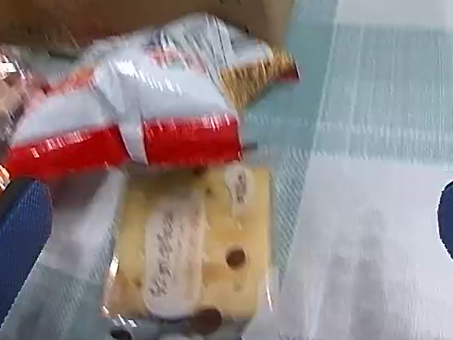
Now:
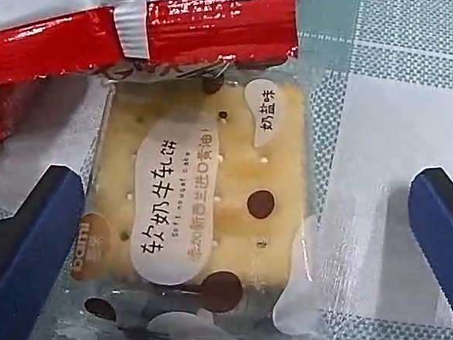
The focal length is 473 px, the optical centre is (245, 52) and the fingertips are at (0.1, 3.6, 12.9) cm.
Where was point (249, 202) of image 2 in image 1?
[227, 257]
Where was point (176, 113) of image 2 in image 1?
[173, 191]
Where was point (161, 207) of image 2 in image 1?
[164, 262]
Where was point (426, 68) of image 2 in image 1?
[375, 143]
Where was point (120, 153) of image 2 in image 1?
[133, 222]
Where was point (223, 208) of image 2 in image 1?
[208, 262]
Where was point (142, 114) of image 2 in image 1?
[149, 192]
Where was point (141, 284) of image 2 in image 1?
[151, 318]
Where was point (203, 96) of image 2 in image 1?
[193, 178]
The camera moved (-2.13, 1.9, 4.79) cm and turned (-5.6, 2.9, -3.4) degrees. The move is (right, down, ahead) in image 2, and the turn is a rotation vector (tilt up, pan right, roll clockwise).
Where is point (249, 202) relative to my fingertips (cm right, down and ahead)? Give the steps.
Match in image 1: (227, 257)
Lens distortion: large, but it has little effect on this depth
With the camera's turn undone = (227, 257) rotated by (5.6, -2.9, 3.4) degrees = (194, 203)
Shift in x = 194 - 249 = -55 px
Pixels from centre = 194 - 245 = -51 px
Depth = (focal length × move right - pixels from centre × move ahead) / shift = (473 × (-2.13) - (-51) × 4.79) / (-55) = (-1007.49 - (-244.29)) / (-55) = -763.2 / (-55) = 13.9 cm
Right of the camera ≈ 0.1 cm
Down from the camera ≈ 4.6 cm
From the fingertips = (right, down, depth) - fingertips = (0.1, 4.6, 13.9) - (0.1, 3.6, 12.9) = (0.0, 1.0, 1.0) cm
Is that point where the fingertips would close? maybe
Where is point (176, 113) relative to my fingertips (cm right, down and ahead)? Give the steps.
Match in image 1: (173, 191)
Lens distortion: too large to triangulate
Estimated depth ≈ 15.0 cm
Right of the camera = (x - centre x) × depth / focal length = (176 - 245) × 15.0 / 473 = -2.2 cm
Down from the camera = (y - centre y) × depth / focal length = (113 - 52) × 15.0 / 473 = 1.9 cm
From the fingertips = (right, down, depth) - fingertips = (-2.2, 1.9, 15.0) - (0.1, 3.6, 12.9) = (-2.3, -1.7, 2.1) cm
Is that point where the fingertips would close? no
